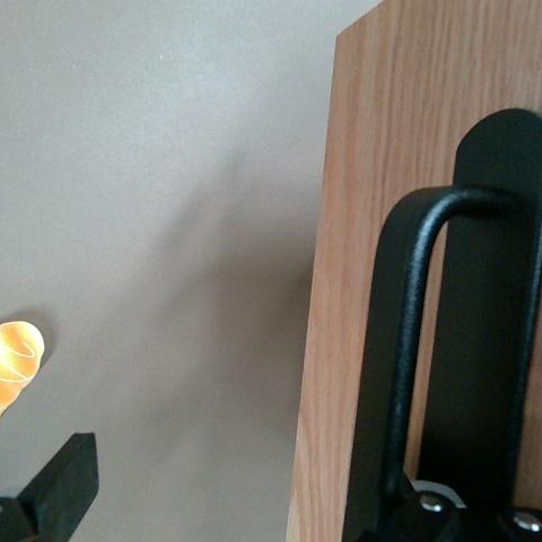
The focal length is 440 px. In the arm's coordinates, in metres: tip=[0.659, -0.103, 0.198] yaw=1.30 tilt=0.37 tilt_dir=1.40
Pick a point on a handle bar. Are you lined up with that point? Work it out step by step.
Handle bar: at (399, 340)
Spot straight below the gripper: (148, 313)
Offset right in the picture ~ 0.023 m
Offset up in the picture ~ 0.045 m, after correcting for the viewing angle (in raw pixels, the point is below the landing spot)
Picture right, in the arm's axes = (cos(yaw), sin(yaw)) = (cos(1.30), sin(1.30)) = (0.267, 0.964)
Picture up, in the arm's axes = (-sin(yaw), cos(yaw)) = (-0.964, 0.267)
Move = offset right * picture right + offset up * picture up = 0.023 * (0.267, 0.964) + 0.045 * (-0.964, 0.267) = (-0.037, 0.034) m
Target = tip + move = (0.659, -0.103) + (-0.037, 0.034) = (0.622, -0.069) m
Length of the move = sqrt((-0.037)**2 + 0.034**2) = 0.050 m
Lined up (within 0.02 m)? 0.050 >= 0.02, so no
